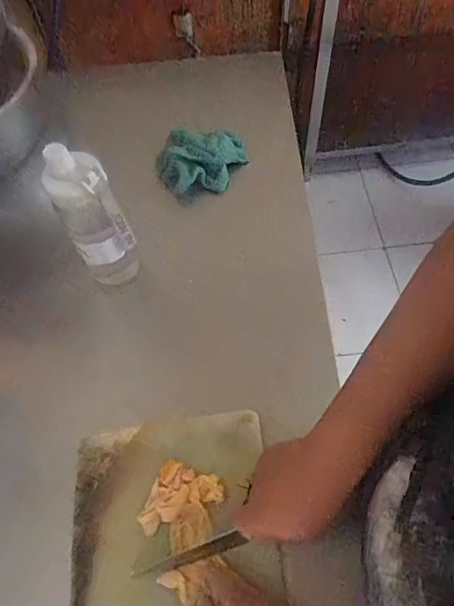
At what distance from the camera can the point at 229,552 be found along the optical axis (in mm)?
499

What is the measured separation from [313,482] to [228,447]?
13.7 cm

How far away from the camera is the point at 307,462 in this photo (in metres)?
0.451

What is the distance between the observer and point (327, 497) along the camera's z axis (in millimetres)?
433

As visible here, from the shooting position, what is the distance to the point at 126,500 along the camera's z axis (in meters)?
0.544

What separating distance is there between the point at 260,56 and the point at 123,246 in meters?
0.638

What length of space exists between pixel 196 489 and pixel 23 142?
71.1cm

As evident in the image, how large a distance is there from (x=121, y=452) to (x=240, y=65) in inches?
35.86

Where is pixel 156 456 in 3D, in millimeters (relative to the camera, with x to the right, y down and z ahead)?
(-87, 188, 559)

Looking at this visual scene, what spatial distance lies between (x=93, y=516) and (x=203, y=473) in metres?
0.138

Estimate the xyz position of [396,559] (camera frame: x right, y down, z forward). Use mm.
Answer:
(131, 199, 355)

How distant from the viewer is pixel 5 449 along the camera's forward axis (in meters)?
0.822

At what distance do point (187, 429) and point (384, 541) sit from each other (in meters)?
0.267

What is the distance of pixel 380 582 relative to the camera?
1.191 ft

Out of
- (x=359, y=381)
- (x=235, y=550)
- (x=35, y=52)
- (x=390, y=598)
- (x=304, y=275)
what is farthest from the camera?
(x=35, y=52)

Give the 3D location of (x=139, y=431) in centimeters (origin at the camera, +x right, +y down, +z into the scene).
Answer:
(-11.0, 16.0, 57.1)

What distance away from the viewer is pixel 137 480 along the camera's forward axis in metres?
0.552

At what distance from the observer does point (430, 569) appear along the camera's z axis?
0.285m

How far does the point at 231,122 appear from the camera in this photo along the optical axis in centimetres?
135.0

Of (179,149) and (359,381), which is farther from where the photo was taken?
(179,149)

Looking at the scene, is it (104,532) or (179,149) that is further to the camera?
(179,149)

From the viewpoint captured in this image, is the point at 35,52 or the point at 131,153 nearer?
the point at 35,52

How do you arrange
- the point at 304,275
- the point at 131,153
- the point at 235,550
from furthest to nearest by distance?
the point at 131,153
the point at 304,275
the point at 235,550
